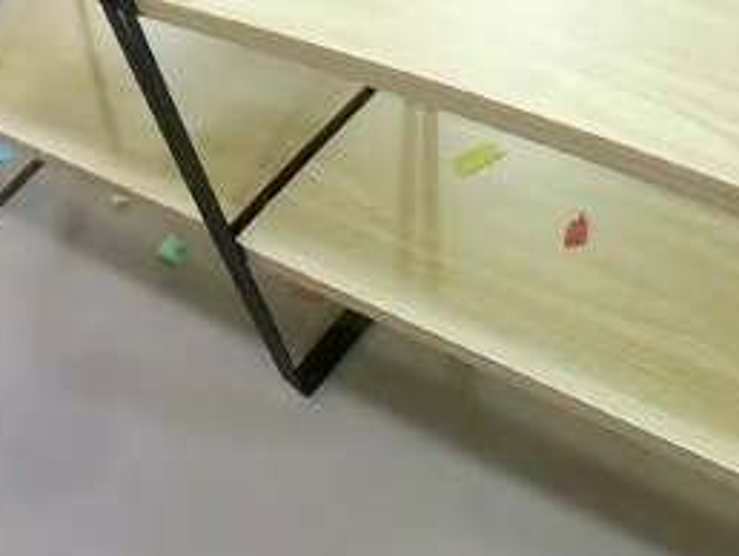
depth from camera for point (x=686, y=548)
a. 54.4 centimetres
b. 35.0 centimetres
a. 54.4 centimetres
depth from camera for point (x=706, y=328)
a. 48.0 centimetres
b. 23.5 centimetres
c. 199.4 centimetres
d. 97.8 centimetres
a. 48.0 centimetres
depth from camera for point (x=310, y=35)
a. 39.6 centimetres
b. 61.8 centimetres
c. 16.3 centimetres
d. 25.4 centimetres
a. 39.6 centimetres
